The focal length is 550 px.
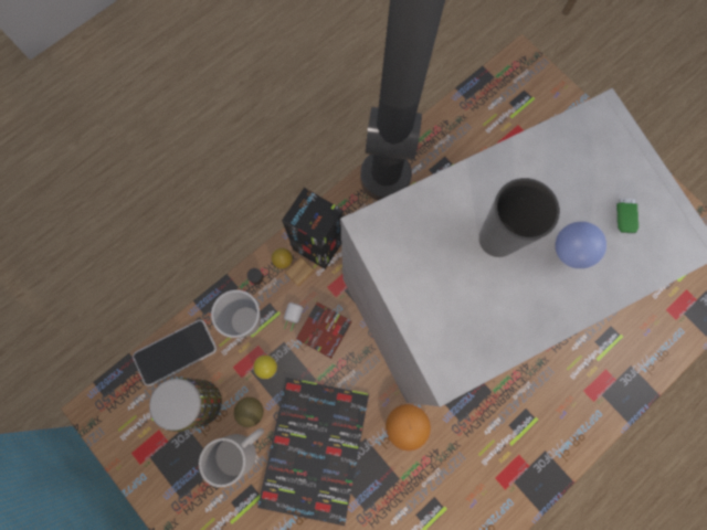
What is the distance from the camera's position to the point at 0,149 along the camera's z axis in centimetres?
193.3

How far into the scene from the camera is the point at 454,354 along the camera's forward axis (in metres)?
0.65

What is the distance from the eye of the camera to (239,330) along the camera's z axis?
1.02 metres

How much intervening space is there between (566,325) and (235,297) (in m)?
0.56

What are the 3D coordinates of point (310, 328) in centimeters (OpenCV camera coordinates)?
(-7.7, 11.5, 100.2)

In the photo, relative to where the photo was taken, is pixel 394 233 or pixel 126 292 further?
pixel 126 292

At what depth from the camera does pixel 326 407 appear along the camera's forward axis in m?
0.99

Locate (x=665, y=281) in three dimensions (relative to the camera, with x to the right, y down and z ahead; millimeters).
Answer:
(382, 20, 677)

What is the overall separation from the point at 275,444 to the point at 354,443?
0.453ft

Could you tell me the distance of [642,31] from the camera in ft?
6.80

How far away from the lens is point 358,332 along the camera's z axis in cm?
102.9

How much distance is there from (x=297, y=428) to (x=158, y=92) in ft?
4.89

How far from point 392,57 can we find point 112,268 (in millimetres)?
1477

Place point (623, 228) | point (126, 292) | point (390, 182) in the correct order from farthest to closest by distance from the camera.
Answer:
point (126, 292) → point (390, 182) → point (623, 228)

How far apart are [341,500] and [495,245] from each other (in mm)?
565

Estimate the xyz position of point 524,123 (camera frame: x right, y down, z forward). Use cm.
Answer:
(34.9, -29.0, 113.2)

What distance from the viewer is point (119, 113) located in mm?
1970

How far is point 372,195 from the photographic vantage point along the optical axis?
107.3 cm

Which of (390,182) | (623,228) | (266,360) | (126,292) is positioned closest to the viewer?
(623,228)

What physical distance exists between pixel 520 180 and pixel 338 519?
0.67 m

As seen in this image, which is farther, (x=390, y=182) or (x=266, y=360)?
(x=390, y=182)

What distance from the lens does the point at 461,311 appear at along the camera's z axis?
2.183ft
